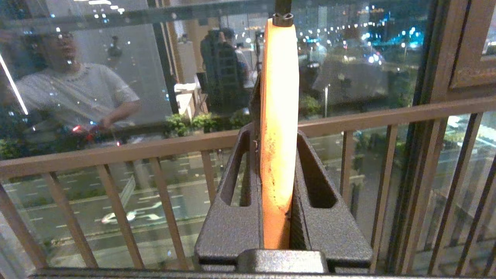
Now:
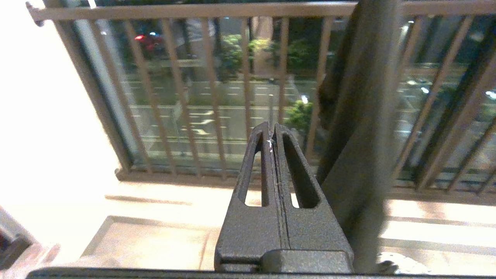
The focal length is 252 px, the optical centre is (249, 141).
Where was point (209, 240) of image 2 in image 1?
out of view
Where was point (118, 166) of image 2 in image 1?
out of view
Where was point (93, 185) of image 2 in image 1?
out of view
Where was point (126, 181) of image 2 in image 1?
out of view
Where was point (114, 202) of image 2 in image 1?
out of view
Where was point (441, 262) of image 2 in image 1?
out of view
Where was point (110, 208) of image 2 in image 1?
out of view
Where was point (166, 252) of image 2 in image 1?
out of view
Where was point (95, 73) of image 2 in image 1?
out of view
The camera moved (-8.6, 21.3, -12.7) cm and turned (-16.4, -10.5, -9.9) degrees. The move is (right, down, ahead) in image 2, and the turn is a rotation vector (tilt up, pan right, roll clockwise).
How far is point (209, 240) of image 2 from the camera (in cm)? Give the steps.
In image 1: out of view, so can't triangulate
Estimated depth ≈ 133.1 cm
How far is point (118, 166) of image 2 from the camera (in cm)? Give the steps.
In image 1: out of view, so can't triangulate
Estimated depth ≈ 126.6 cm
